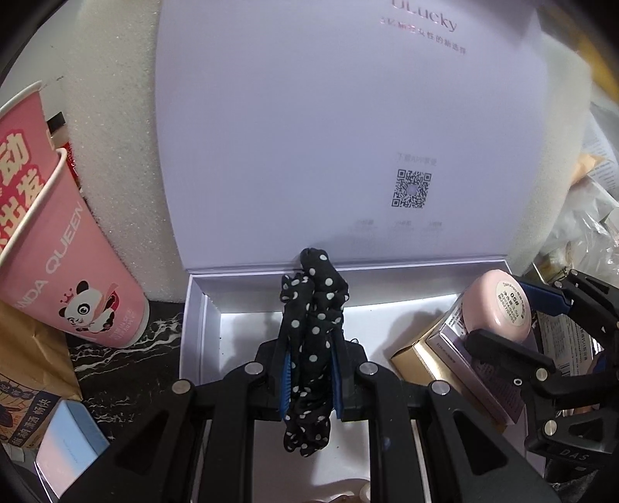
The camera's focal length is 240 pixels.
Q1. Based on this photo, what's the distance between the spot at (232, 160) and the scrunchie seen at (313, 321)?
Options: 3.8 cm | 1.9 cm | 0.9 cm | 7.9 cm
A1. 7.9 cm

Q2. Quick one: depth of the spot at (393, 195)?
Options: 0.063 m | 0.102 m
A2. 0.102 m

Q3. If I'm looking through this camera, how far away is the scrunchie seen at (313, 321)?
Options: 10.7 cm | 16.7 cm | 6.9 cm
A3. 10.7 cm

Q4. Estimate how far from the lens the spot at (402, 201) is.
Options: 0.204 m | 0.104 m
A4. 0.104 m

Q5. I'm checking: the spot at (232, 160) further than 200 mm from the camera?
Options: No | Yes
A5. No

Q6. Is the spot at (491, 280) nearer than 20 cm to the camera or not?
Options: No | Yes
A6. Yes

